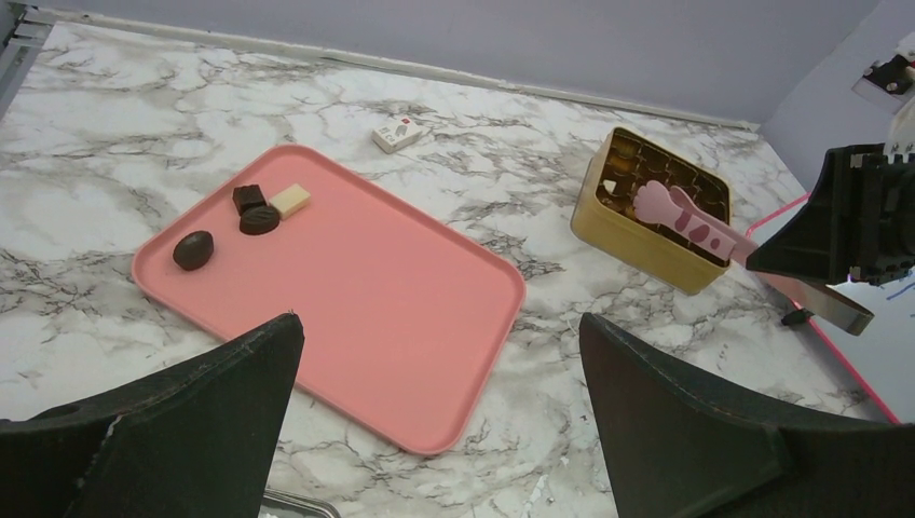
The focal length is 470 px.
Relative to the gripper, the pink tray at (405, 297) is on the left.
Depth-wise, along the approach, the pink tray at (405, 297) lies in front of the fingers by 181 millimetres.
